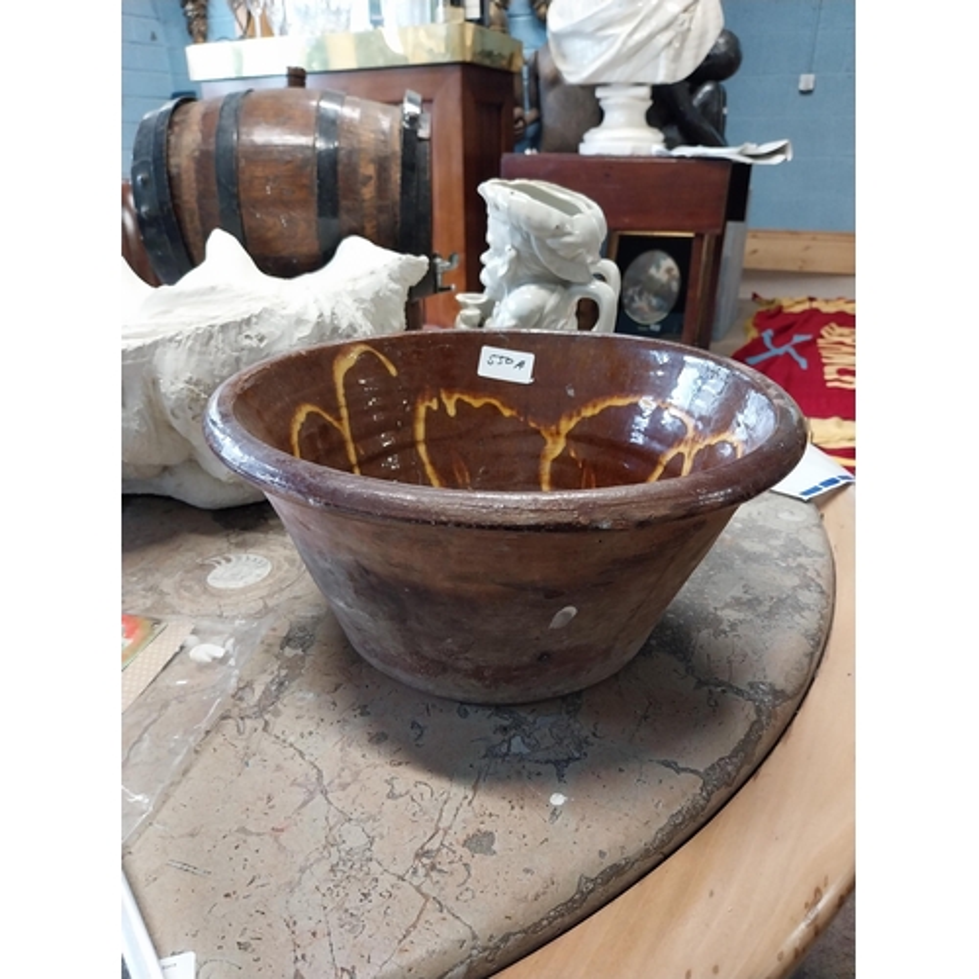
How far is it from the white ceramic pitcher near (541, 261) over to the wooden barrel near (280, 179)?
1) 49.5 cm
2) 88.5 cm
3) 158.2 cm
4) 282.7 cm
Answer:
1
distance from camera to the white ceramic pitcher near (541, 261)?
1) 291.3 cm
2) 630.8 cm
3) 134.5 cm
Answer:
3
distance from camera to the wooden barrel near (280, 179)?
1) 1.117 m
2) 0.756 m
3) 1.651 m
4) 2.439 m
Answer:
3
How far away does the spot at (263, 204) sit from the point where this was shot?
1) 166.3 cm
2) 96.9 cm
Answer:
1
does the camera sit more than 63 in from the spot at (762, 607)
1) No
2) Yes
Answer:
1
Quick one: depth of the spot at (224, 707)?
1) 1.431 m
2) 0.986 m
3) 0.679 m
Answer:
2
